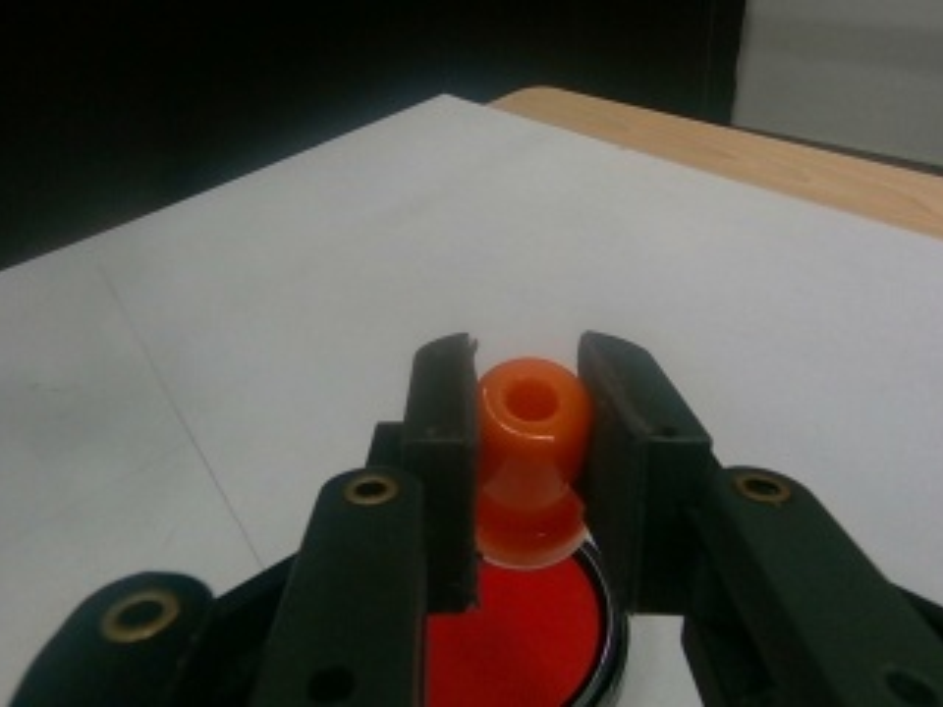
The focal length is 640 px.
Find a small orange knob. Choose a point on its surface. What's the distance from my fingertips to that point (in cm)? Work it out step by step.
Where the fingertips would meet: at (520, 390), depth ≈ 11.2 cm
Small orange knob: at (534, 399), depth ≈ 9.5 cm
Ahead = object depth − fingertip depth = 9.5 − 11.2 = -1.7 cm
Right of the fingertips ≈ 0.1 cm
Down from the fingertips ≈ 0.0 cm
Total distance = √(ahead² + right² + down²) = √((-1.7)² + 0.1² + 0.0²) = 1.7 cm
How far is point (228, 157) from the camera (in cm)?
53.0
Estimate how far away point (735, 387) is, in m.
0.231
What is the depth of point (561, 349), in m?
0.263
